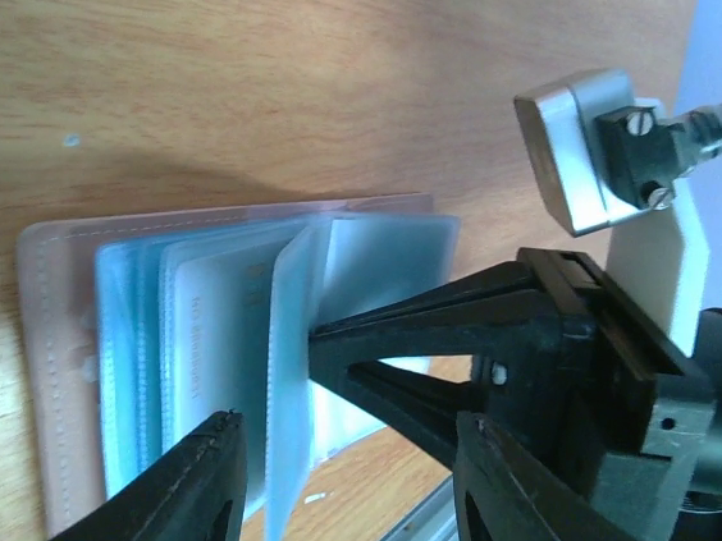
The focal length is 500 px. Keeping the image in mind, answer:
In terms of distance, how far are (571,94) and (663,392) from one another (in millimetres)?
74

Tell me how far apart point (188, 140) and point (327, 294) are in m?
0.069

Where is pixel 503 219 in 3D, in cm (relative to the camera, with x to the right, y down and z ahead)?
(8.1, -2.9, 28.5)

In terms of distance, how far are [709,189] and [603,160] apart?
1.911 ft

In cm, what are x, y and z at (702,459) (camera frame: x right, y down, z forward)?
(9.3, 5.2, 13.9)

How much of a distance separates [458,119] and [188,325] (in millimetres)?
156

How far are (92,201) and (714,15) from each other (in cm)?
68.7

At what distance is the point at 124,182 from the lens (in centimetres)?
11.7

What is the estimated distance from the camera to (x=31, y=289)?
0.105 meters

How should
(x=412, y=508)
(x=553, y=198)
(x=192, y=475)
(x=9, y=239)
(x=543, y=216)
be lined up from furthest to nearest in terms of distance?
(x=543, y=216), (x=412, y=508), (x=553, y=198), (x=9, y=239), (x=192, y=475)

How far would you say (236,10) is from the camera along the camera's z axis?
0.128 meters

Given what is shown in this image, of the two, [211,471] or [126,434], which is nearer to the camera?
[211,471]

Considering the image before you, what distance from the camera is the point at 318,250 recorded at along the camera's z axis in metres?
0.162

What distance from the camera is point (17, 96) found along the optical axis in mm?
96

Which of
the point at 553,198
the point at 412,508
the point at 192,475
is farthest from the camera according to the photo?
the point at 412,508

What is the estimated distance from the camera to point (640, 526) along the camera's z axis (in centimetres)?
12.2

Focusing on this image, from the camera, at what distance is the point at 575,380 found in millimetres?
136

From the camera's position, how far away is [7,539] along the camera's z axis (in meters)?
0.115

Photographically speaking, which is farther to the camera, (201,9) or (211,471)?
(201,9)

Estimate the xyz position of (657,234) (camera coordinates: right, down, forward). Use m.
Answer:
(0.079, -0.010, 0.135)

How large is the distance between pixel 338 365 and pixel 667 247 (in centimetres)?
10.0

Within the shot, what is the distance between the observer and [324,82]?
0.158m

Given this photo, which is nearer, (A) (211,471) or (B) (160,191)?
(A) (211,471)
